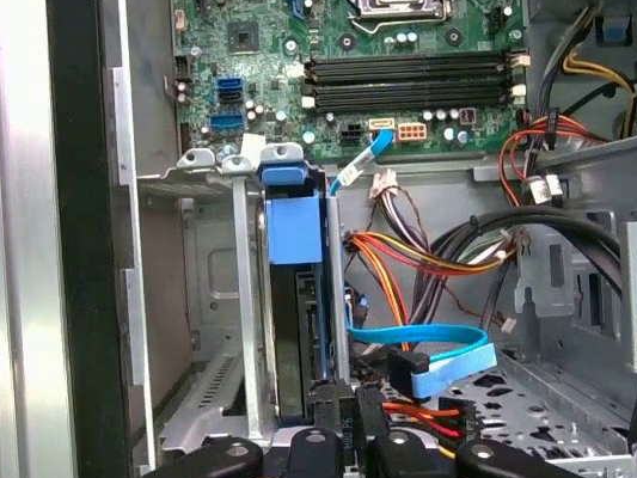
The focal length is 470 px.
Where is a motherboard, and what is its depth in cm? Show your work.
Location: (322, 38)
Opposite edges: (175, 46), (526, 46)
Span in the image = 526 − 175 = 351 px
Actual span ≈ 25.1 cm
Distance = focal length × actual span ÷ span in the image = 470 × 25.1 ÷ 351 = 33.6 cm
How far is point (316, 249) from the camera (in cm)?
19.4
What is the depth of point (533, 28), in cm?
34.8
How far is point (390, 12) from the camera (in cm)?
33.1
